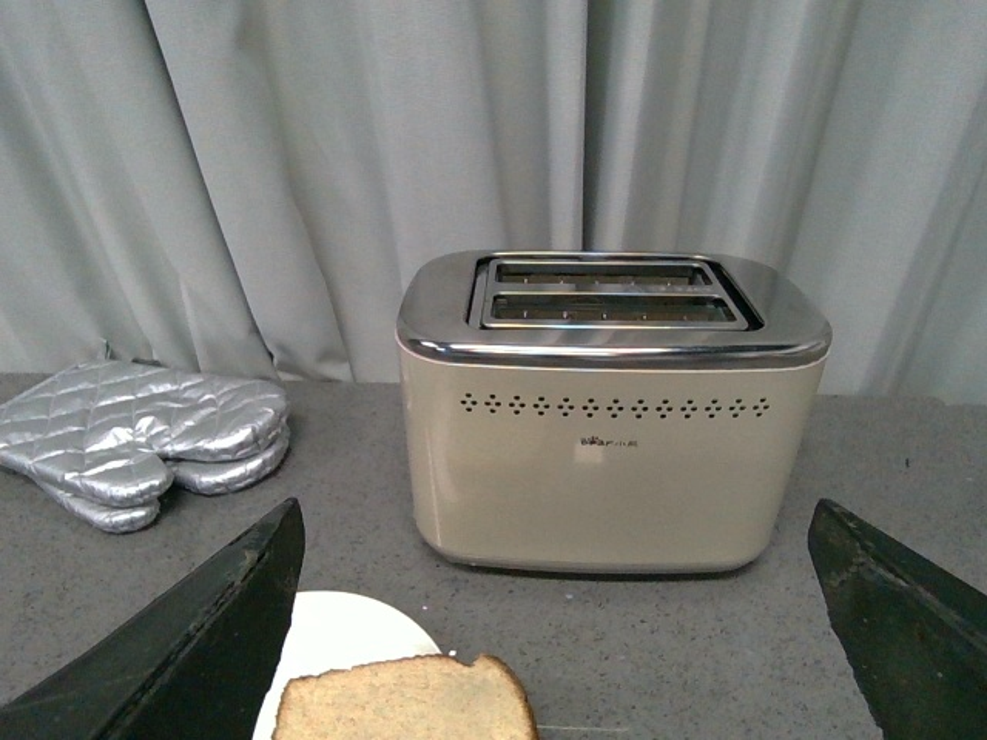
Q1. Before grasping the bread, what lateral and vertical alignment move is needed in centimetres? Round it.
A1. Left: 5 cm, down: 23 cm.

Q2. What left-right shift would put the TCP in line with the toaster in centimetres? Round it.
A2. Right: 5 cm.

Q3. Along the direction of approach, how far does the toaster lie ahead of the tips in centimetres? Round it.
A3. 21 cm.

